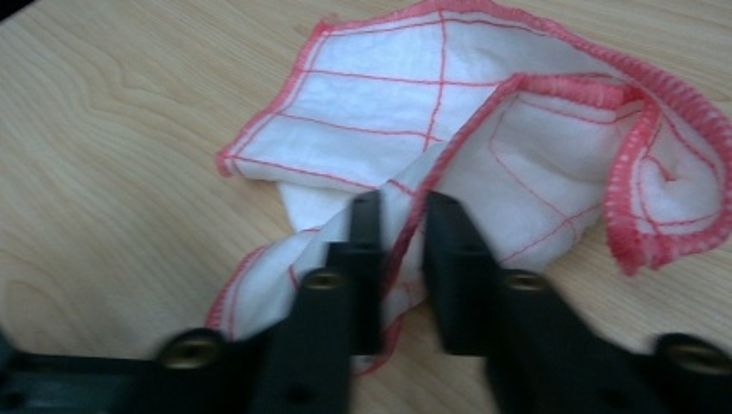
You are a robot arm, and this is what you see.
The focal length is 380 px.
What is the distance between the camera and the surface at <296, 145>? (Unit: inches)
Maybe 7.3 inches.
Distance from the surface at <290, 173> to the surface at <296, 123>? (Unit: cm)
About 3.4 centimetres.
